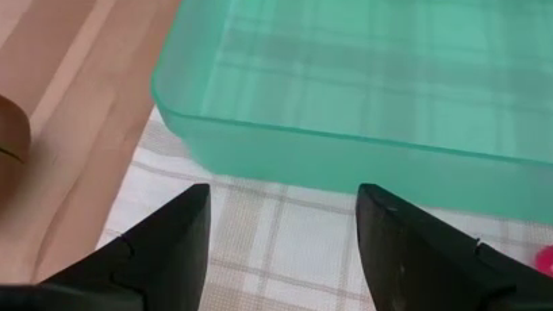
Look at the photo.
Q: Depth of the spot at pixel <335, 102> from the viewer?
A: 25.8 centimeters
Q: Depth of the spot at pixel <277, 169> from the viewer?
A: 21.2 centimeters
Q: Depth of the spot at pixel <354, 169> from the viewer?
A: 19.7 centimeters
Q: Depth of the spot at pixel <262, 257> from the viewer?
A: 21.5 centimeters
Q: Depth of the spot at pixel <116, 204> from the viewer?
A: 22.5 centimeters
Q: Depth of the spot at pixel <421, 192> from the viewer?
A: 21.3 centimeters
